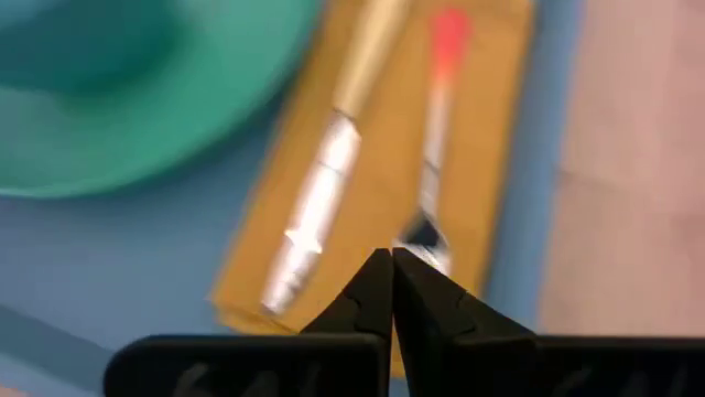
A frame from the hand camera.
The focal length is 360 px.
camera distance difference point x=201, y=139 vs point x=355, y=319: 110 millimeters.
distance from camera to point x=519, y=298: 143 millimeters.
camera range to point x=403, y=339: 88 millimeters.
camera-to-point x=264, y=287 distance: 165 millimeters.
range to point x=43, y=318: 179 millimeters.
point x=49, y=60 range from camera: 170 millimeters.
